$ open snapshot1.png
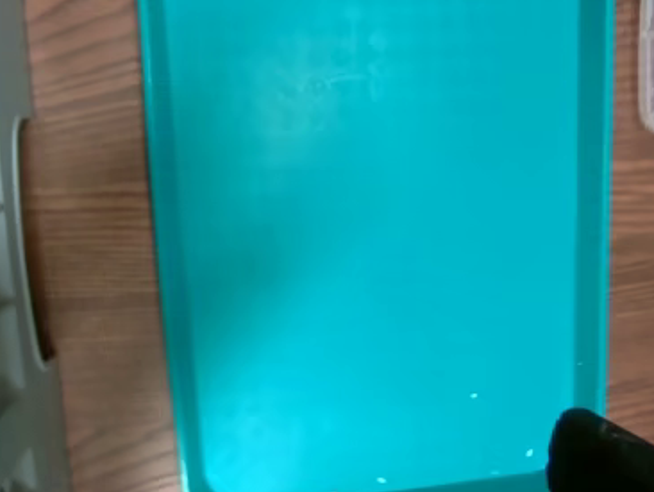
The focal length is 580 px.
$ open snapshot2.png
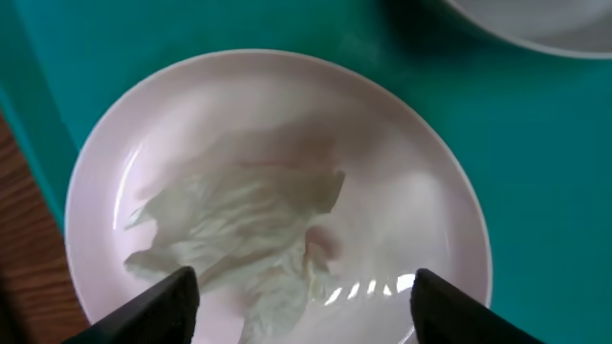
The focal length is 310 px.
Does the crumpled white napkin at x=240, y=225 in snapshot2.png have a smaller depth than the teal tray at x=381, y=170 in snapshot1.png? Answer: yes
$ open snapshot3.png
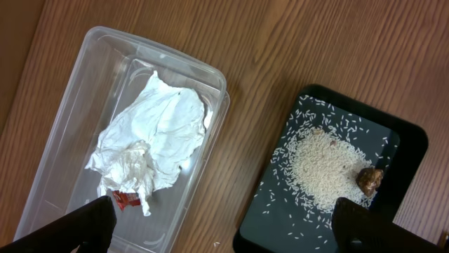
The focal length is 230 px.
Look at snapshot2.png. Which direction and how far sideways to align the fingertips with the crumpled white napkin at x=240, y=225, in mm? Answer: 30 millimeters to the left
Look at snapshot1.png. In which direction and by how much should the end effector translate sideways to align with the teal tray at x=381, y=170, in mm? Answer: 71 millimeters to the right
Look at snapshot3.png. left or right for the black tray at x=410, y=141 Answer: right
